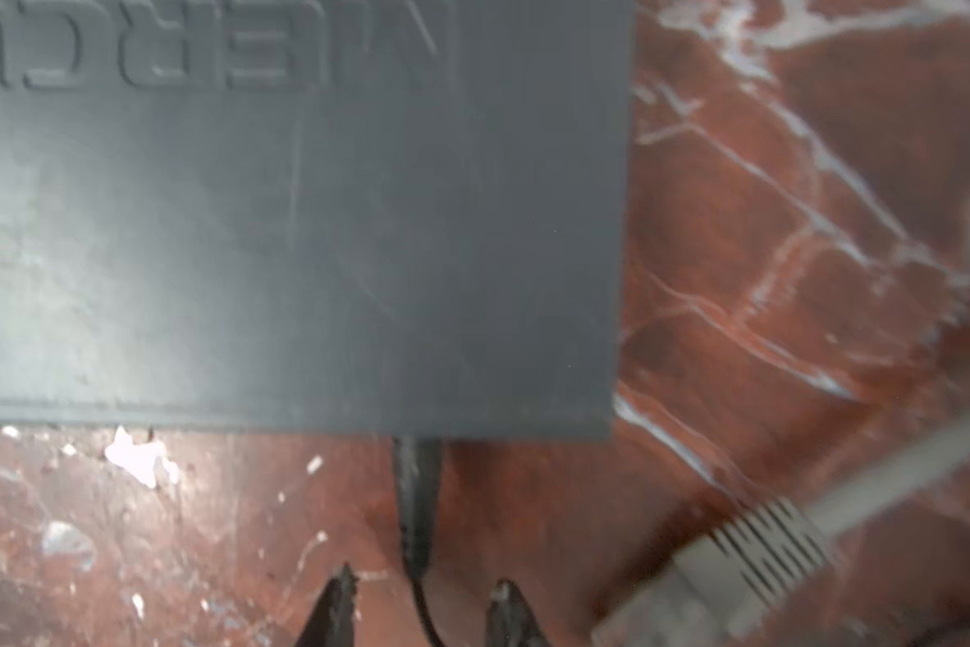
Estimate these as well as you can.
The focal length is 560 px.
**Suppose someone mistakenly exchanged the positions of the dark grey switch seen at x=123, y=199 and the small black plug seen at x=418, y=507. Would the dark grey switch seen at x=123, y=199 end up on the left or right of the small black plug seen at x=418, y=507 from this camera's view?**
Right

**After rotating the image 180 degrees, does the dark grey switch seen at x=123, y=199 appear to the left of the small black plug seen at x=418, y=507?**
No

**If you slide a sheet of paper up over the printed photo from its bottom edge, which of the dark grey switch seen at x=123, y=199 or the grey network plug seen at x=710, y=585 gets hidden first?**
The grey network plug

